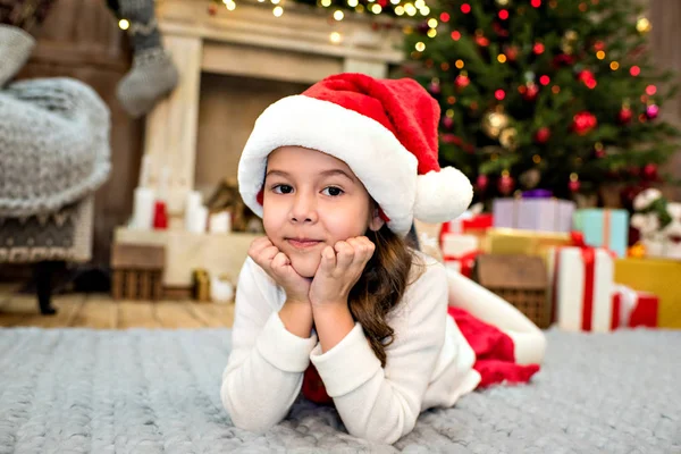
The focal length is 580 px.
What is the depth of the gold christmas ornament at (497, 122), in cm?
232.2
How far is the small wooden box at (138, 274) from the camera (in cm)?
223.0
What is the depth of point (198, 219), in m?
2.428
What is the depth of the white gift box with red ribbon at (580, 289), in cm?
184.8
